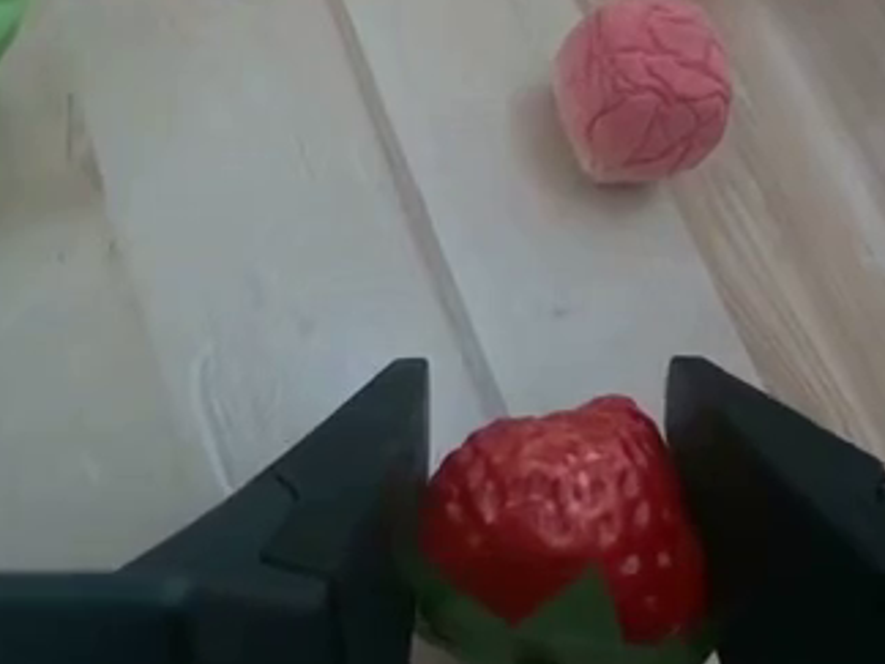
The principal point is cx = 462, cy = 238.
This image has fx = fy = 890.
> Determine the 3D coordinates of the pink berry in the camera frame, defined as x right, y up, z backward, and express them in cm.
2.6, 2.2, -13.0
